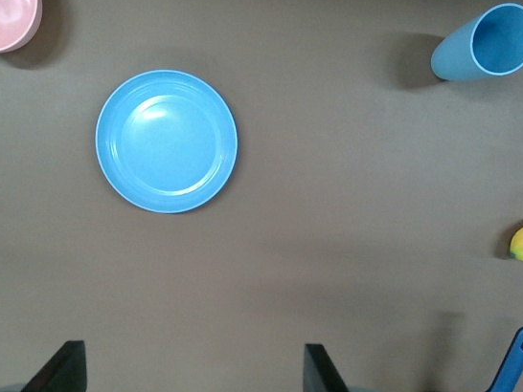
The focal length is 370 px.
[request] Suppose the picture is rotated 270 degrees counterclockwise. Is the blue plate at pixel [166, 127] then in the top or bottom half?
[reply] top
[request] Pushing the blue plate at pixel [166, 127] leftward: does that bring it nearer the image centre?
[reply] no
